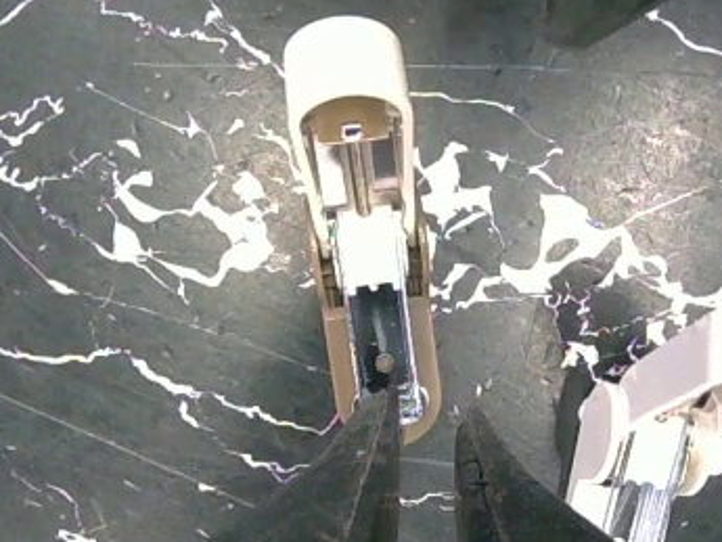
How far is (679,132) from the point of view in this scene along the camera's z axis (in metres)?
0.21

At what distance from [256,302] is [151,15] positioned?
0.07m

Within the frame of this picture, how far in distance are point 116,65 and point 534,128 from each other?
105 mm

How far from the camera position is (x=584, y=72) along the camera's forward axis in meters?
0.21

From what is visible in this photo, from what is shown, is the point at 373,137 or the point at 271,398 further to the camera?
the point at 271,398

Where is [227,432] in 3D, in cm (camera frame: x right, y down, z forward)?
(-3.5, 4.2, 21.7)

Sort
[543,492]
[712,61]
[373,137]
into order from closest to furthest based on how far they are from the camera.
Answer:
[543,492] < [373,137] < [712,61]

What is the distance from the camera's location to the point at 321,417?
217mm

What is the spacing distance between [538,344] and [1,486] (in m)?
0.14

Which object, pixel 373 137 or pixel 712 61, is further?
pixel 712 61

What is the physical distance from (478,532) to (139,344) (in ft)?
0.48

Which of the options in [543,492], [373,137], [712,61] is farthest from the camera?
[712,61]

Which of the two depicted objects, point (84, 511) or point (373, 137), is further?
point (84, 511)

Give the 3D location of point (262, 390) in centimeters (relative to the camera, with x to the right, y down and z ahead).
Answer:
(-2.5, 3.1, 21.6)

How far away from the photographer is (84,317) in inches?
8.46

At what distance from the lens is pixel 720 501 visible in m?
0.22

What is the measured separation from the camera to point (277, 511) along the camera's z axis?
0.09 m

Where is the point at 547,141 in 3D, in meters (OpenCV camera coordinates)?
(0.048, -0.034, 0.212)

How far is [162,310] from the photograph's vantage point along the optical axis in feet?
0.70

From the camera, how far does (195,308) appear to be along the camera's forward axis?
8.45 inches

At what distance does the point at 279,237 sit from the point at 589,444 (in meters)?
0.10

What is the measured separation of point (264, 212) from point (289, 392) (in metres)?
0.05

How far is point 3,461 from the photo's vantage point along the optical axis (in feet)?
0.71
